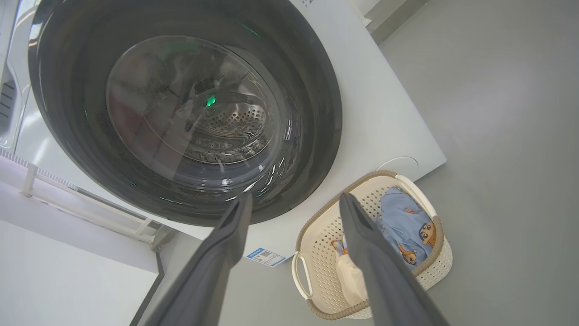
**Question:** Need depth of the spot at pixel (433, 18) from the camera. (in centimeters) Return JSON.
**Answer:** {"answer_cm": 83.5}

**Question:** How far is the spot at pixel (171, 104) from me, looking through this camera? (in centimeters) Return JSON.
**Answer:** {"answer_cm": 38.9}

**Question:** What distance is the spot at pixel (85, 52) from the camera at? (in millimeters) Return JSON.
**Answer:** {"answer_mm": 280}

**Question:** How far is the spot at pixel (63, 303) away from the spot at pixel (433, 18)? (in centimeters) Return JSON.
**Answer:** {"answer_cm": 230.7}

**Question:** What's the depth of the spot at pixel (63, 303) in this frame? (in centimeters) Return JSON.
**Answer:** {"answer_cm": 118.7}

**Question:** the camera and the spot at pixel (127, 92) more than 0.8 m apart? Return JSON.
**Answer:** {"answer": false}

